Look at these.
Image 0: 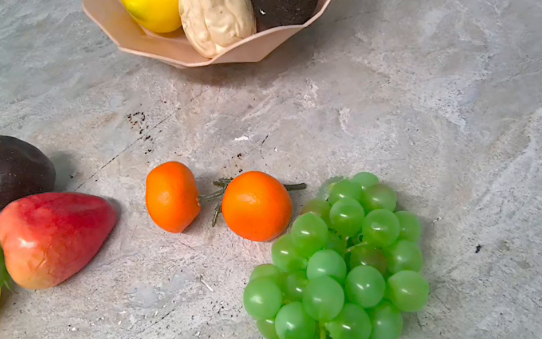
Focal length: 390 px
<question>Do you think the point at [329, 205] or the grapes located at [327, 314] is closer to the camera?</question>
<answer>grapes located at [327, 314]</answer>
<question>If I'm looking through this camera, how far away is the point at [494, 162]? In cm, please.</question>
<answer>25</answer>
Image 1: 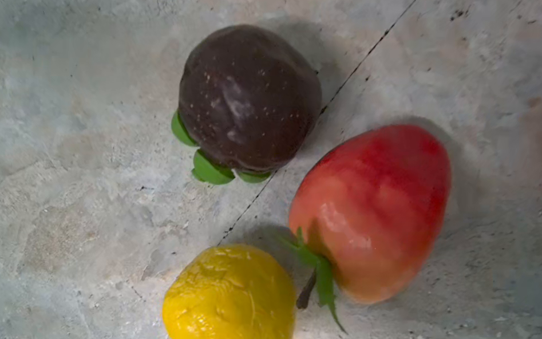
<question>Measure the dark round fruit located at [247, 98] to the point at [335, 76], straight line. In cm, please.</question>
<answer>7</answer>
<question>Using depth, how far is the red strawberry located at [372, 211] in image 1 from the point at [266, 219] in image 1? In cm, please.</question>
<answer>7</answer>
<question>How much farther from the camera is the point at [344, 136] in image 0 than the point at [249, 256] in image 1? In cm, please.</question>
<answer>12</answer>
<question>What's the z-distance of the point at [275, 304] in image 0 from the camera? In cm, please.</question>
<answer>17</answer>
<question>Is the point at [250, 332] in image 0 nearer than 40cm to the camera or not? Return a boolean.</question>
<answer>true</answer>
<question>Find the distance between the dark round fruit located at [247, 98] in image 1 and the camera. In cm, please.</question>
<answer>15</answer>
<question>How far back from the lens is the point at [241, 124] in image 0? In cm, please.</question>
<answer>32</answer>
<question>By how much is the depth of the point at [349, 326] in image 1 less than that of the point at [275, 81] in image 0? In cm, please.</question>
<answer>16</answer>
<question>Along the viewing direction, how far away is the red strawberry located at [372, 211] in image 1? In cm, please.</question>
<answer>14</answer>
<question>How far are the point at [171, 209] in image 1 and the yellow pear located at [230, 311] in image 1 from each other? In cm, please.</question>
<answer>9</answer>
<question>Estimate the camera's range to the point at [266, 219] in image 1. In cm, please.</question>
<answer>20</answer>
